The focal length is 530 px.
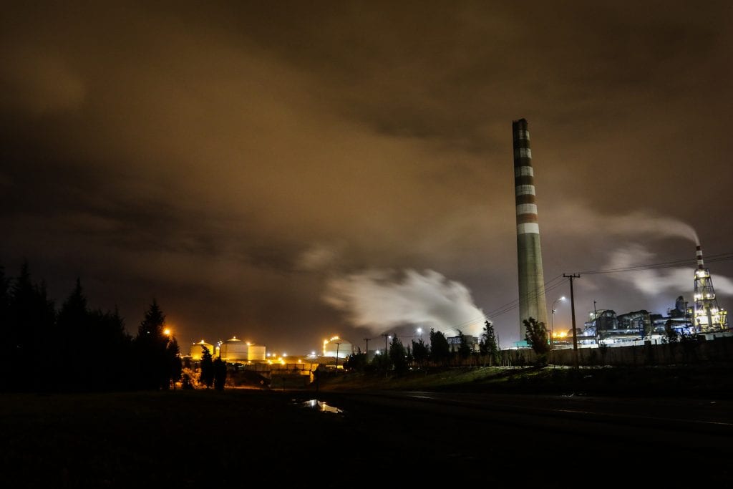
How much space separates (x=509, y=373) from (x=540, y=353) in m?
6.77

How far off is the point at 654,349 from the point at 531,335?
57.2 ft

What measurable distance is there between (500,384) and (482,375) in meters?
12.6

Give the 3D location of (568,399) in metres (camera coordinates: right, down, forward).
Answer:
(11.52, 8.85, 30.39)

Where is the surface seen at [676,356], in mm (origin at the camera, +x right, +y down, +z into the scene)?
(29169, 10564, 50125)

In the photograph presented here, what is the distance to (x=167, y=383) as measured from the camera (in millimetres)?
59469

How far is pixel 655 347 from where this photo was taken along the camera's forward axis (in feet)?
169

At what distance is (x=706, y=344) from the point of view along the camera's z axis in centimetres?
4809

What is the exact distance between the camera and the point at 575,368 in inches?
2035

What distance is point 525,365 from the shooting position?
220 ft

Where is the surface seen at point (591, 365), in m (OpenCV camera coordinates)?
(23.56, 12.66, 55.81)

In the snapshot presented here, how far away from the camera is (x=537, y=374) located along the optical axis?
2111 inches

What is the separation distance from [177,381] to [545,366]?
5084 cm

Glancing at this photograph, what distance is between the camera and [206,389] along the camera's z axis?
60594mm

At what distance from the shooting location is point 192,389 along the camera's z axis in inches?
2274

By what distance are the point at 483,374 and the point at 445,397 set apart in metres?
28.3

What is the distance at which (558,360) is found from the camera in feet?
207
